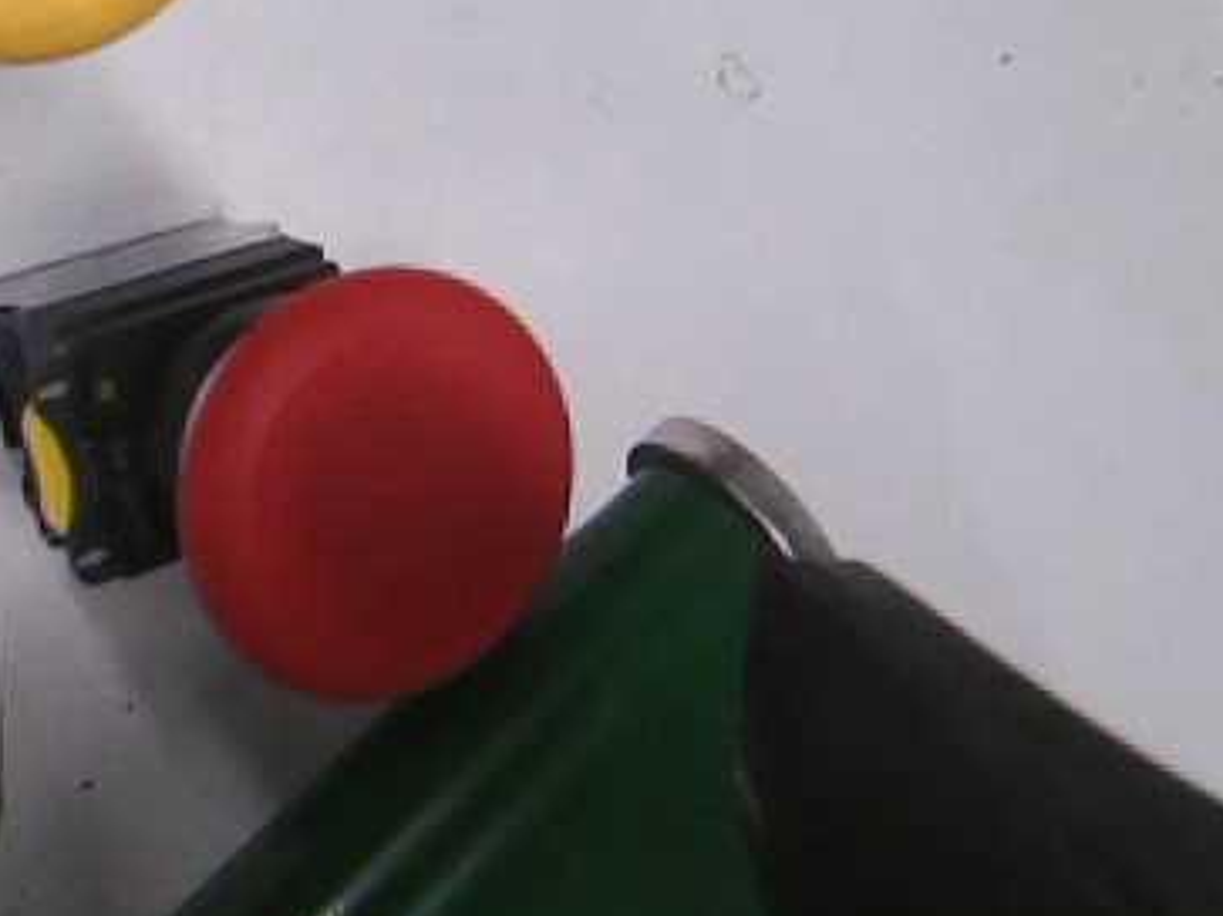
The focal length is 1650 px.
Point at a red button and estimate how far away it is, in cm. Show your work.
Location: (375, 493)
Endpoints: (375, 271), (375, 695)
Apparent size = 695 - 271 = 424 px
Real size ≈ 3.7 cm
Depth = focal length * real size / apparent size = 1650 * 3.7 / 424 = 14.4 cm
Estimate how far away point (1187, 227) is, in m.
0.30
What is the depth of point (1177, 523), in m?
0.31
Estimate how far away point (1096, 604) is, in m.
0.30
